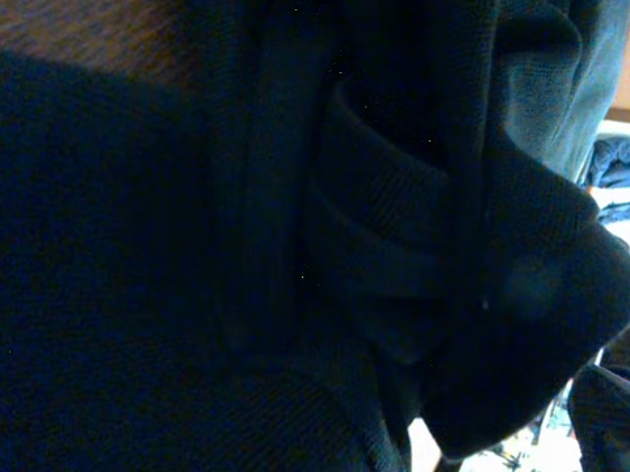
Operator: Gripper-frame vertical error to the dark cloth near 261,274? (in centimetres) Reply in plain English.
Robot: It's 2.8 centimetres up.
Operator: Is the dark cloth near 261,274 located on the left relative to the gripper in this image? (Y/N)
Robot: Y
